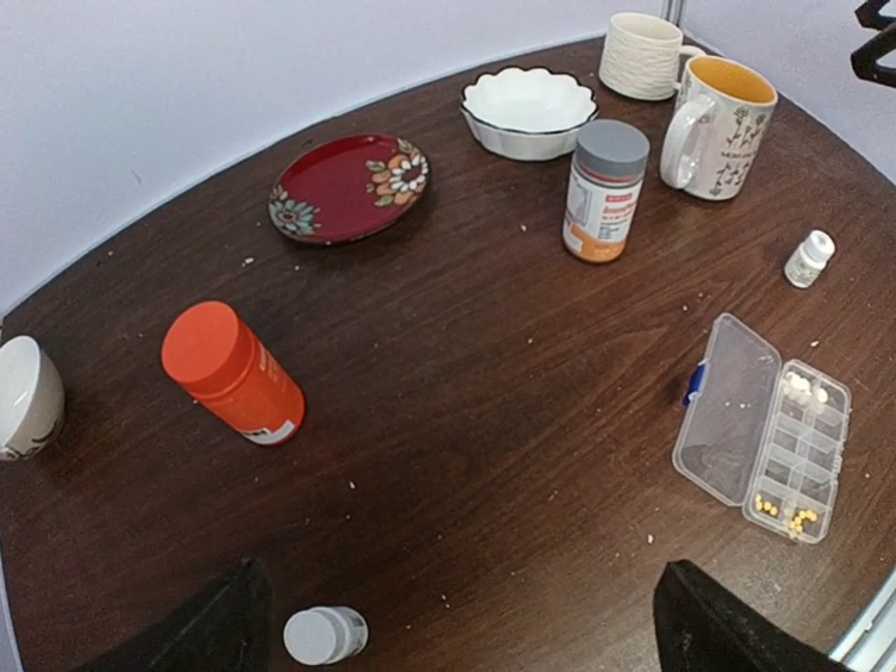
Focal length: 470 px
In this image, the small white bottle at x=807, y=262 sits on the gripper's right.
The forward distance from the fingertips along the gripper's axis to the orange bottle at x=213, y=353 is 143mm.
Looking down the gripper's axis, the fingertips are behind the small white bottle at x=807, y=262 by 268mm.
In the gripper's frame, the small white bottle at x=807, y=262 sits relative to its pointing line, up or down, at 22mm up.
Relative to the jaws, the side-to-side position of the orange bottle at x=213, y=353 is 134mm left.
